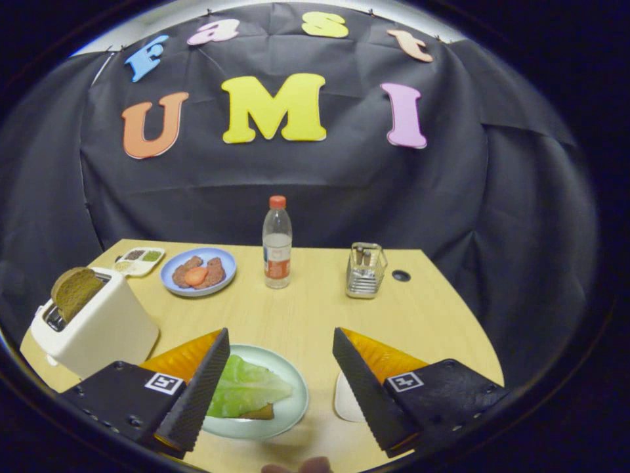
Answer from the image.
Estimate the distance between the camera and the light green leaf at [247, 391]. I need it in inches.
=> 8.2 in
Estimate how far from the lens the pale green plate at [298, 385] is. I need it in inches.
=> 9.1 in
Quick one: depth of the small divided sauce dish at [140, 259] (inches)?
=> 19.7 in
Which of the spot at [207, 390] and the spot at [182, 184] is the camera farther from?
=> The spot at [182, 184]
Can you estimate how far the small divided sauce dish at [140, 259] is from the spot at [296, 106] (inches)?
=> 31.0 in
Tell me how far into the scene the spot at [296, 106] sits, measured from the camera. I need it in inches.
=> 23.3 in
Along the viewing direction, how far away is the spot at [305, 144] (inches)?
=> 26.1 in
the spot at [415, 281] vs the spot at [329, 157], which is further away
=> The spot at [329, 157]
